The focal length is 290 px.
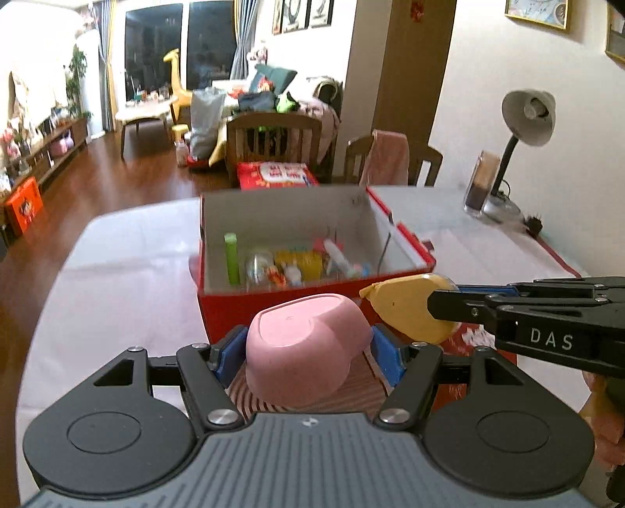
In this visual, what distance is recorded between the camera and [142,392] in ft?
0.206

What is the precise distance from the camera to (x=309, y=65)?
237.7 centimetres

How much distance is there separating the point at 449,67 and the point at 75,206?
2788 mm

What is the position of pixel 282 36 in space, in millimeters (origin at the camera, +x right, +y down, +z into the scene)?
(-331, -2848, 2896)

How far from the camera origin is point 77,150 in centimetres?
283.1

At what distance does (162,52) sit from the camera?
321.6 cm

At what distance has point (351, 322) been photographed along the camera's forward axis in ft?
0.444

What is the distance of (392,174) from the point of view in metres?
1.138

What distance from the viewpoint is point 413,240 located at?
37.9cm

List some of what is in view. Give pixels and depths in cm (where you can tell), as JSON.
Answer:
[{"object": "lamp", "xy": [524, 133], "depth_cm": 50.5}, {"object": "green tube", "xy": [231, 258], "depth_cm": 39.3}, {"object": "box", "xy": [313, 250], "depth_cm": 47.7}, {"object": "table", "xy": [117, 274], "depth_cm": 41.5}, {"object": "pink bowl", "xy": [305, 348], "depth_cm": 11.3}, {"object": "glass", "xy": [479, 188]}]

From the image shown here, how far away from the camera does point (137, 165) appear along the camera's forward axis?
8.297 ft

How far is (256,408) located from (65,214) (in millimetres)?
2523

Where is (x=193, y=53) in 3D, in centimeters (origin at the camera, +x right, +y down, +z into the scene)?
(-178.5, -322.0, 342.6)

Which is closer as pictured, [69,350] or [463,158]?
[69,350]

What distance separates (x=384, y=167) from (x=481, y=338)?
0.892 metres

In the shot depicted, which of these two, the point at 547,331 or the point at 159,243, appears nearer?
the point at 547,331

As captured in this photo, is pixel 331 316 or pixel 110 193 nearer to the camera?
pixel 331 316

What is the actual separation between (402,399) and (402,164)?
120.4 centimetres
